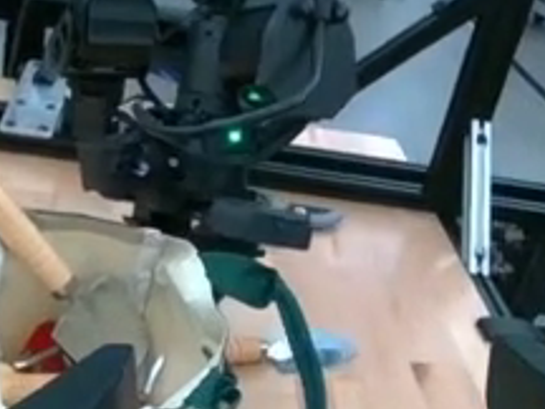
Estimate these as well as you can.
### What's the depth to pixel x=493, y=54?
776 mm

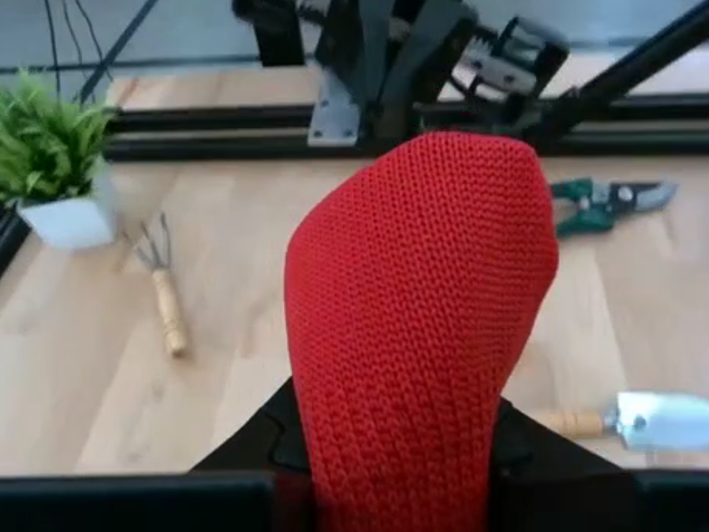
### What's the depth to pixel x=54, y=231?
436 mm

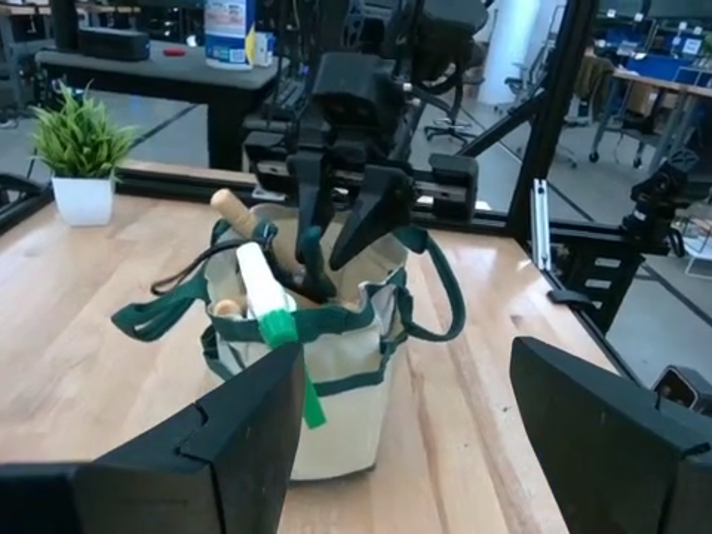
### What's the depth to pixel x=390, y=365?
304 mm

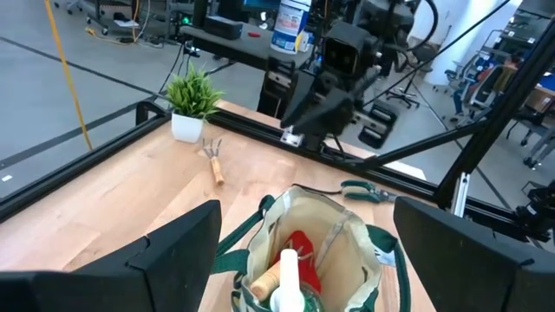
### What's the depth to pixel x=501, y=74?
4340 mm

